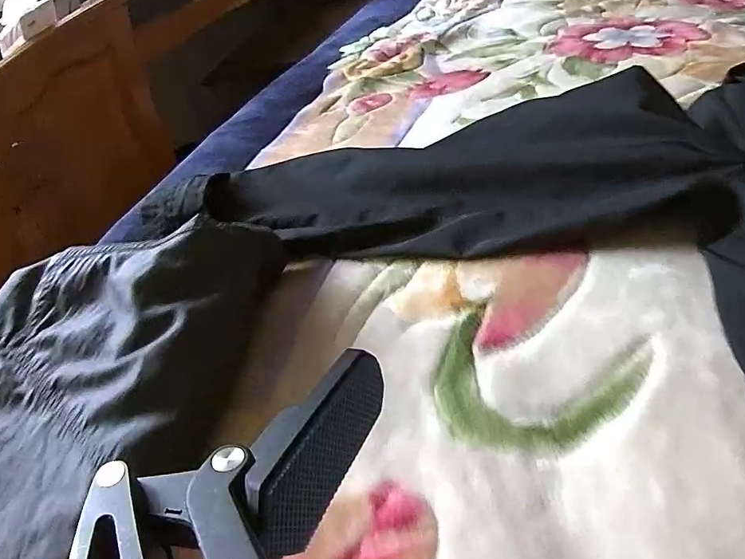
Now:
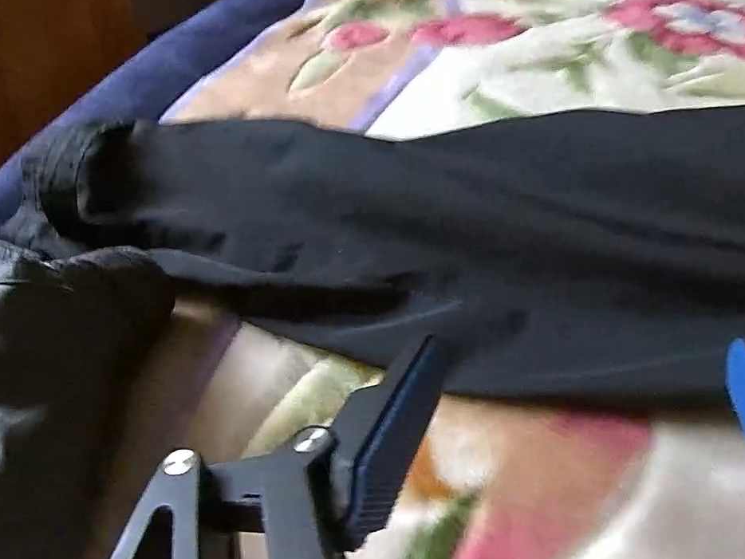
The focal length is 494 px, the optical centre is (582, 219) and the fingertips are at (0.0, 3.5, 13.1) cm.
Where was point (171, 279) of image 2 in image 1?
[284, 242]
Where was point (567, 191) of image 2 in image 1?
[519, 144]
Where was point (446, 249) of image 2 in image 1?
[455, 192]
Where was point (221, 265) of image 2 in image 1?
[318, 228]
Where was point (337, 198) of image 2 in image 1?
[386, 179]
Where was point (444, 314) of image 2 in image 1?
[459, 221]
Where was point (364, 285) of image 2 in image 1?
[410, 218]
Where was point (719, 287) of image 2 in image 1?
[613, 169]
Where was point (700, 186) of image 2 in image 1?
[594, 121]
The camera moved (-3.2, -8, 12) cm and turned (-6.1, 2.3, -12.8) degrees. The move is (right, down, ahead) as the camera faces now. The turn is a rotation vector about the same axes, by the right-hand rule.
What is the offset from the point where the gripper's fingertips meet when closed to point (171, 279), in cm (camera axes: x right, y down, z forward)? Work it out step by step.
Match in image 1: (284, 242)
Lens distortion: too large to triangulate
Depth ≈ 14.5 cm
Right of the camera ≈ -16.5 cm
Down from the camera ≈ 2.4 cm
Offset = (right, down, depth) - fingertips = (-16.5, 2.4, 14.5) - (0.0, 3.5, 13.1) = (-16.5, -1.1, 1.4) cm
Between the fingers? no
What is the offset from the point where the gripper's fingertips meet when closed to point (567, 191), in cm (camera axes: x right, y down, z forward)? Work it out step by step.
Match in image 1: (519, 144)
Lens distortion: small
Corrected for the turn = (519, 144) rotated by (6.1, -2.3, 12.8) degrees = (522, 74)
Shift in y = 74 - 191 = -117 px
Pixels from centre = 74 - 219 = -145 px
Depth = (focal length · move down - pixels from centre · move ahead) / shift = (494 · (-8) - (-145) · 12) / (-117) = (-3952 - (-1740)) / (-117) = -2212 / (-117) = 18.9 cm
Right of the camera = (x - centre x) · depth / focal length = (567 - 582) · 18.9 / 494 = -0.6 cm
Down from the camera = (y - centre y) · depth / focal length = (191 - 219) · 18.9 / 494 = -1.1 cm
Offset = (right, down, depth) - fingertips = (-0.6, -1.1, 18.9) - (0.0, 3.5, 13.1) = (-0.6, -4.6, 5.8) cm
Between the fingers? no
